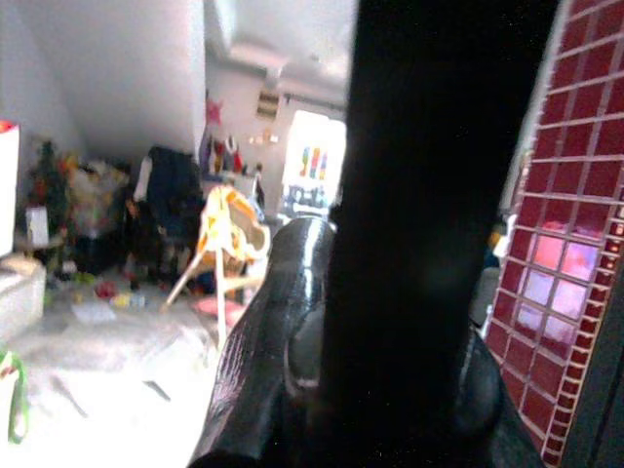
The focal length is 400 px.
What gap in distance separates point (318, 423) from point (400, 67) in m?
0.053

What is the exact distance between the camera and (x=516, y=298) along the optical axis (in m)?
0.522

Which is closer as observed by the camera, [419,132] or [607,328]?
[419,132]

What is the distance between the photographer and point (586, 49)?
0.458 m

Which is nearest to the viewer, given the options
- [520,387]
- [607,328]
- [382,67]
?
[382,67]

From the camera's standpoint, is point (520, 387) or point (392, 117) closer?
point (392, 117)

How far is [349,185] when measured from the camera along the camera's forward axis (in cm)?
5.5

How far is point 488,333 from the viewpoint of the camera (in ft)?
1.848

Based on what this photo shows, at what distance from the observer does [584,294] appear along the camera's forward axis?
43.8cm

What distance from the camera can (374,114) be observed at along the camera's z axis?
2.01 inches

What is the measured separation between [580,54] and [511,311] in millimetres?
322

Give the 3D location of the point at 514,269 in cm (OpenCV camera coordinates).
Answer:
(26.3, 5.0, 52.8)

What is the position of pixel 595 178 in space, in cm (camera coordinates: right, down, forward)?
(30.5, -5.7, 43.5)

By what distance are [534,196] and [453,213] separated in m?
0.522

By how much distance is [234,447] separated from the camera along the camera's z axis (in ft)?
0.208

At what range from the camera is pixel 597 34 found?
0.448 metres
